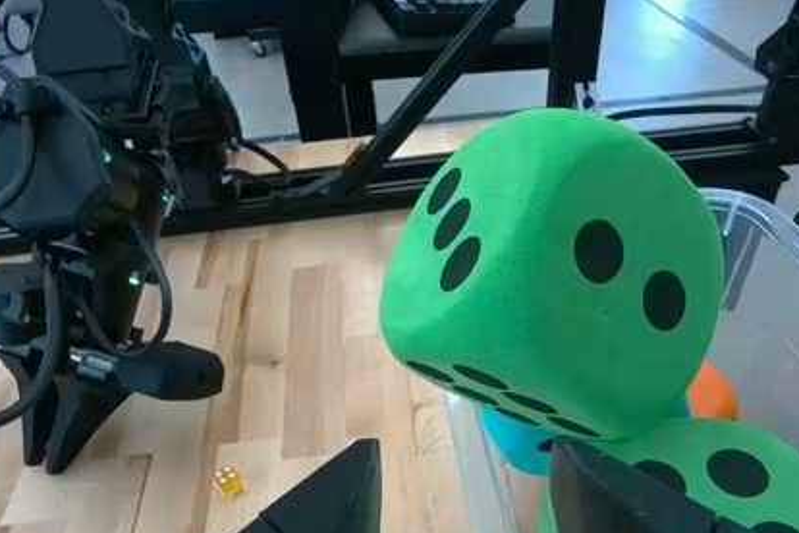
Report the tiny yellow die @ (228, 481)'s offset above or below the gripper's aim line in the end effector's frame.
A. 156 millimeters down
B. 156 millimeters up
A
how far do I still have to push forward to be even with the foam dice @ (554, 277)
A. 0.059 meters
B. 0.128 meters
A
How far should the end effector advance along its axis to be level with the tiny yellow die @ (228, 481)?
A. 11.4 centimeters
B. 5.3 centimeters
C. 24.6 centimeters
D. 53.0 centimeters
C
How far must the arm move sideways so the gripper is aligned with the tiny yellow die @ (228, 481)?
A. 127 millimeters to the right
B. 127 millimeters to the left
B
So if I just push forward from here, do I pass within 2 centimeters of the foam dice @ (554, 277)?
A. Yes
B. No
B
